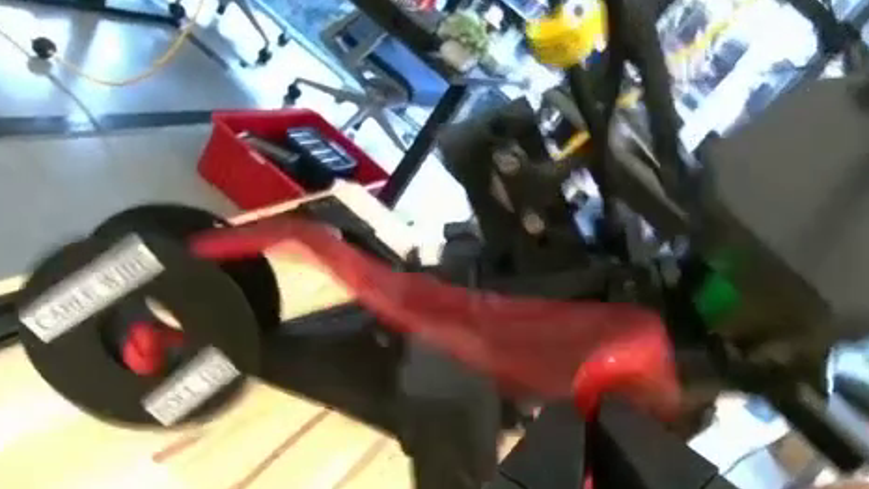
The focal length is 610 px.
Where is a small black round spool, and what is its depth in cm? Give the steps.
Pixel: (77, 364)
Opposite edges: (70, 401), (234, 282)
Size in the image = sqrt((234 - 70)^2 + (401 - 282)^2) = 203 px
Actual size ≈ 5.9 cm
Distance = focal length * actual size / size in the image = 610 * 5.9 / 203 = 17.7 cm
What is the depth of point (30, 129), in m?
1.617
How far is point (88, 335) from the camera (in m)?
0.174
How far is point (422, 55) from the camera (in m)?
1.657
